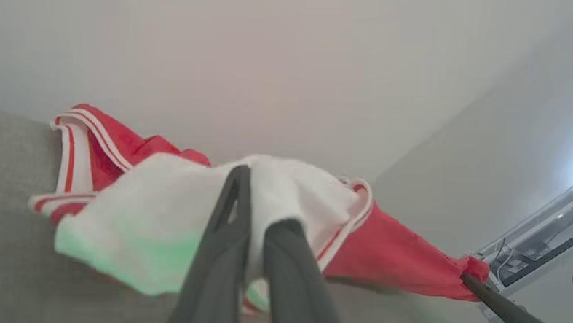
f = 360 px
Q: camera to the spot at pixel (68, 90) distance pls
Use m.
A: 0.363 metres
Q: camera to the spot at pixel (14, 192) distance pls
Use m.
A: 0.204 metres
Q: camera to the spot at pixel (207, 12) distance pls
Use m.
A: 0.360 metres
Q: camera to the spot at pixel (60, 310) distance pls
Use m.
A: 0.178 metres
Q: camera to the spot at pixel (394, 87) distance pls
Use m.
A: 0.541 metres
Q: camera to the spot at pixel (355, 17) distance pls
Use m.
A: 0.430 metres
